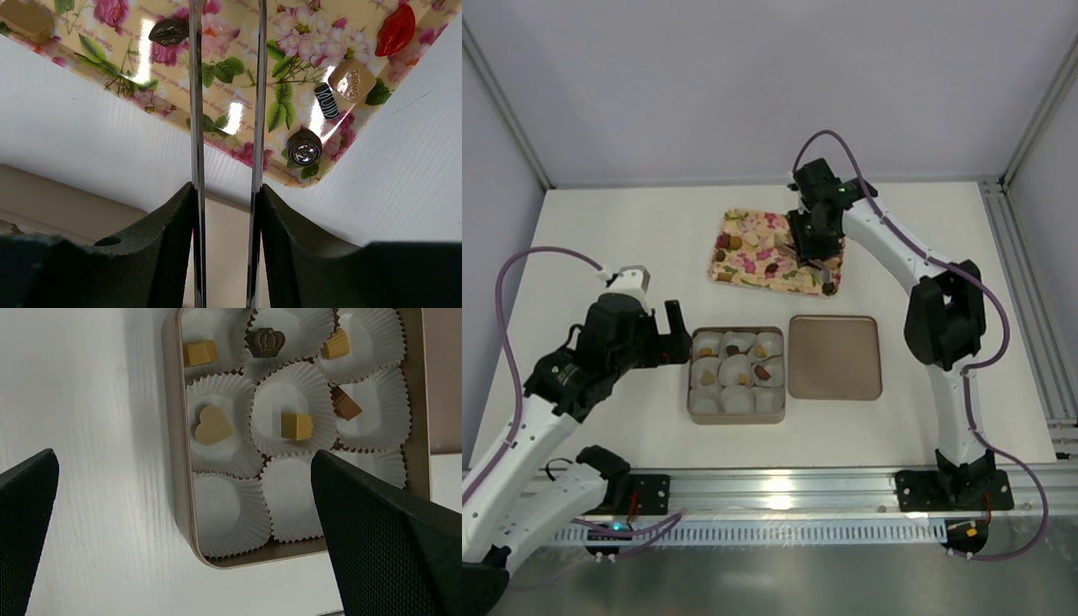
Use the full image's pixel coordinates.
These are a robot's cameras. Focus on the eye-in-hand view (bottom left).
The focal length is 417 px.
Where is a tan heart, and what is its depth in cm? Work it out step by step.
Location: (212, 423)
Edge pixels: (202, 409), (218, 442)
Size in the image = sqrt((218 - 202)**2 + (442 - 409)**2) = 37 px
Physical size ~ 2.8 cm
Distance from the camera = focal length * physical size / size in the image = 417 * 2.8 / 37 = 31.6 cm
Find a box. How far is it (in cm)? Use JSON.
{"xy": [174, 420], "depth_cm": 29.6}
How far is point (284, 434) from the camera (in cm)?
32.6
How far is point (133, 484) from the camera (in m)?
0.31
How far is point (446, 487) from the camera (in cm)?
37.6
